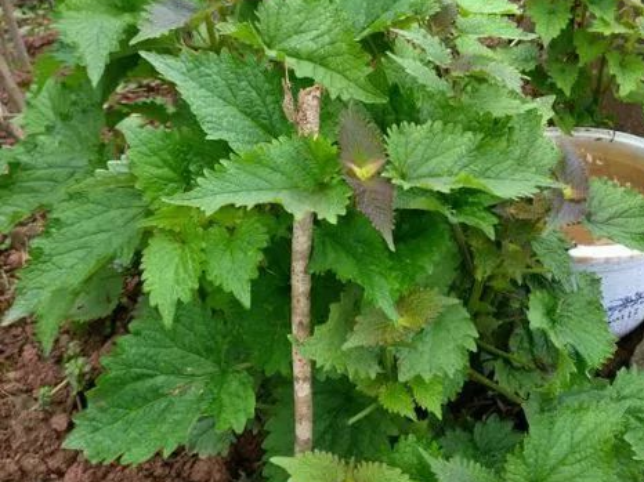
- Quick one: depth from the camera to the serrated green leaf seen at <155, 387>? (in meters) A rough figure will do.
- about 1.4 metres
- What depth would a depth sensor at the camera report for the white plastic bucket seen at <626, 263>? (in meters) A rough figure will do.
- about 1.7 metres
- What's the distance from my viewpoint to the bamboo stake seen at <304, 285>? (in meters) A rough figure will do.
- about 1.3 metres
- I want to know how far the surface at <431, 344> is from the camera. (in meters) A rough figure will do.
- about 1.4 metres
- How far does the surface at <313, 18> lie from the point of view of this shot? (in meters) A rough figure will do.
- about 1.4 metres
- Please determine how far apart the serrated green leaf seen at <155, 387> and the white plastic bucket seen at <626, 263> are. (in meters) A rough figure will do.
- about 0.7 metres
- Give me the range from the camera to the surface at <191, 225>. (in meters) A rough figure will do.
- about 1.3 metres
